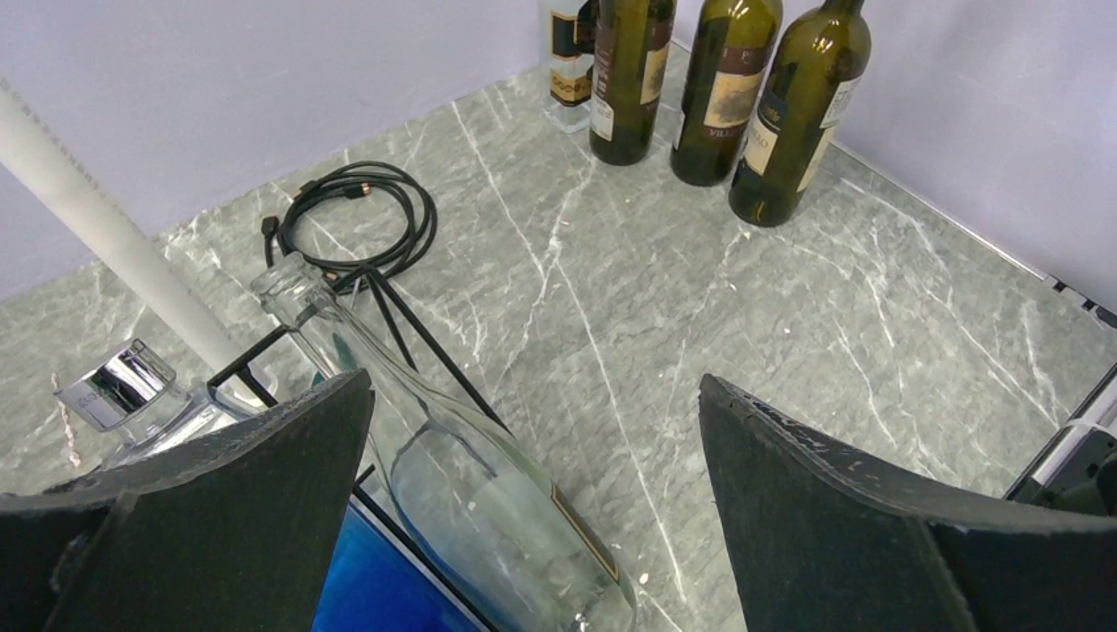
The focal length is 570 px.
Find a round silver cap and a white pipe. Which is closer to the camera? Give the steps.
Round silver cap: at (129, 378), depth: about 21.8 cm
White pipe: at (36, 157), depth: about 25.3 cm
Comparison: 21.8 < 25.3
Closer to the camera: round silver cap
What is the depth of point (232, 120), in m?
0.580
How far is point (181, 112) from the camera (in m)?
0.546
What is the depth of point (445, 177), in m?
0.652
